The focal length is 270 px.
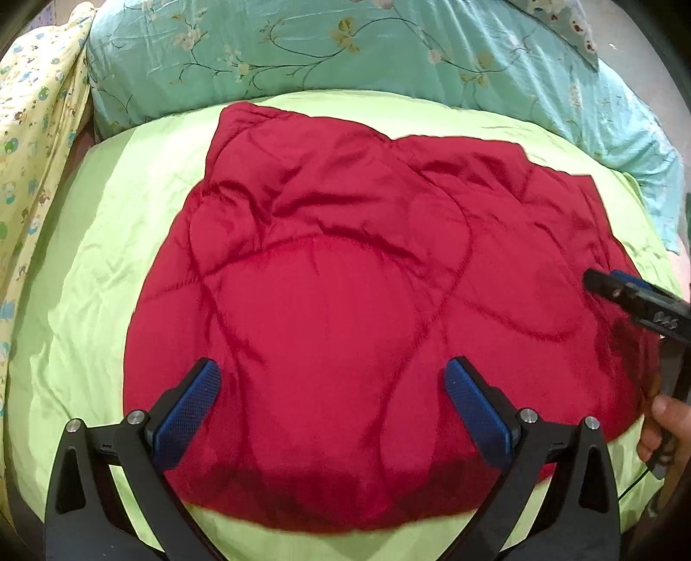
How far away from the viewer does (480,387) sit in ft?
0.261

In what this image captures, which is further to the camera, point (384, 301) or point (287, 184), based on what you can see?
point (287, 184)

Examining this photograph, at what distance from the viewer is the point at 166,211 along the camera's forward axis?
0.890 ft

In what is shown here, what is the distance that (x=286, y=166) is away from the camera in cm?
16.1

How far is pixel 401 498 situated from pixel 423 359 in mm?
68

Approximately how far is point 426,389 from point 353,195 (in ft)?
0.373

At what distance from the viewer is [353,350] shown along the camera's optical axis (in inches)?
4.45

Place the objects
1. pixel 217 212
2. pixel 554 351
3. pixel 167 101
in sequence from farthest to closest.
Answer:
pixel 167 101 > pixel 217 212 > pixel 554 351

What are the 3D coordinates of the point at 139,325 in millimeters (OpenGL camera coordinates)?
(-109, -24, -120)

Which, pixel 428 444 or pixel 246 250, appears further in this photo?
pixel 246 250

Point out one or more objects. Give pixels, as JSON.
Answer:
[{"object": "lime-green bedsheet", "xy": [87, 302]}]

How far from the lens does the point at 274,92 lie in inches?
14.81

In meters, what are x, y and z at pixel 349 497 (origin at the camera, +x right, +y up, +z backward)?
(0.007, -0.093, -0.088)

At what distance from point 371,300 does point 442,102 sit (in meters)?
0.486

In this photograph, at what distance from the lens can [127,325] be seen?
0.201m

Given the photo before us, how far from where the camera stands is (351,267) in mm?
133

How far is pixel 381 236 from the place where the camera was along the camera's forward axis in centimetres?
14.4

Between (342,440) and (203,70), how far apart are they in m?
0.537
